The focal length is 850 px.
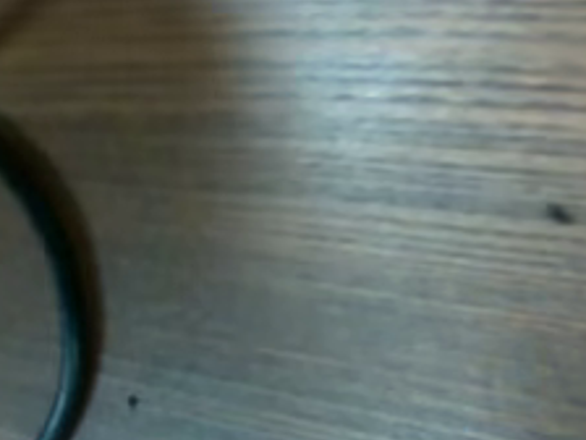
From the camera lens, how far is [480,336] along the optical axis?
147mm

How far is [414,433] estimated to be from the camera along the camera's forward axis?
0.513 ft

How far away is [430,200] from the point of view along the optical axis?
0.148 meters

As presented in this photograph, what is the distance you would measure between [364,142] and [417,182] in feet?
0.040

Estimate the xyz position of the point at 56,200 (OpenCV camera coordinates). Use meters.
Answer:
(-0.052, -0.004, 0.196)

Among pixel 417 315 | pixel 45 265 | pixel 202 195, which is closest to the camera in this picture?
pixel 417 315

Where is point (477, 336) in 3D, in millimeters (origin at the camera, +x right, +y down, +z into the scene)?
(33, 21, 147)

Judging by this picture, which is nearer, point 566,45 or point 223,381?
point 566,45

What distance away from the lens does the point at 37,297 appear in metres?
0.204

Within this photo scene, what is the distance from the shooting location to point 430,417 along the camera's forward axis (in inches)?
6.07

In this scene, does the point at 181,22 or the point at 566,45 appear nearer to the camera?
the point at 566,45

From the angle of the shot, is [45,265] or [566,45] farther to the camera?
[45,265]

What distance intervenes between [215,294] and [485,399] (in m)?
0.059

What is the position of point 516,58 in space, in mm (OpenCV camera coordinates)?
(37, -26, 136)

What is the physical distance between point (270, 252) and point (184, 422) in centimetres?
4.6

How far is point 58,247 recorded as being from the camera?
0.641 ft

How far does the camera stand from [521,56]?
5.34 inches

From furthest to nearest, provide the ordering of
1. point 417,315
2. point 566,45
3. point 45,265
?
point 45,265, point 417,315, point 566,45

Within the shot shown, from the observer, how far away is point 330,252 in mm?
160

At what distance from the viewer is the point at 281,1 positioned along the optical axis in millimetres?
158

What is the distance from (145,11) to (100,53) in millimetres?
15

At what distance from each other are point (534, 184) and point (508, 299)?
0.020m
